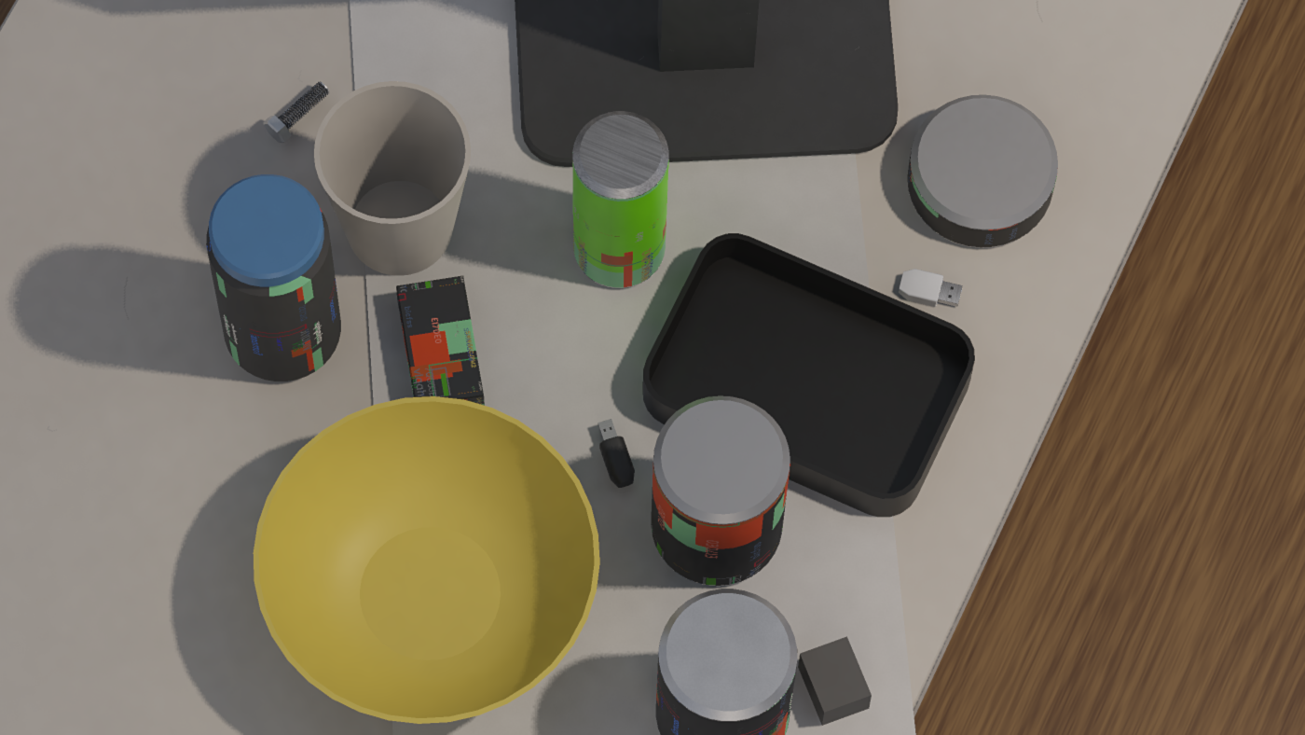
(1) what depth is the point at [291, 257] at
Solution: The point at [291, 257] sits about 2.44 m away.
(2) Range to the USB stick at pixel [928, 288]?
Solution: It's 2.59 m away.
(3) Give the depth of the bolt at pixel [295, 113] relative to the camera.
Solution: 2.62 m from the camera.
(4) Compute the depth of the block at pixel [834, 681] in camera coordinates.
Solution: It's roughly 2.48 m from the lens.
(5) Estimate depth: the tray at pixel [815, 368].
Solution: It's 2.58 m away.
(6) Work out how far the point at [371, 496] is from the camera's viewpoint.
Solution: Somewhere near 2.53 m.
(7) Report the depth value at the point at [686, 704].
Solution: 2.39 m.
(8) What is the depth value of the point at [625, 163]?
Solution: Roughly 2.48 m from the viewpoint.
